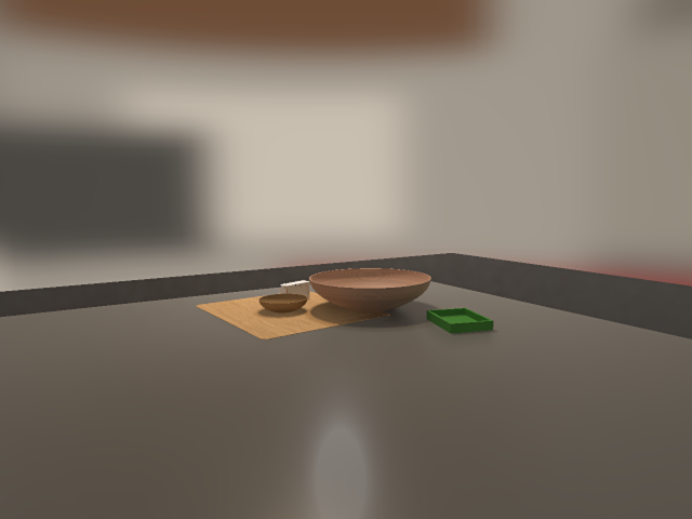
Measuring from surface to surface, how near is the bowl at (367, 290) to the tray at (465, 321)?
3.5 centimeters

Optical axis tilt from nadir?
83°

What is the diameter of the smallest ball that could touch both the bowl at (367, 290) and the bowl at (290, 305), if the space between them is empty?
2.0 centimeters

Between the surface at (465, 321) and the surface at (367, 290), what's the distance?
18.3 centimeters

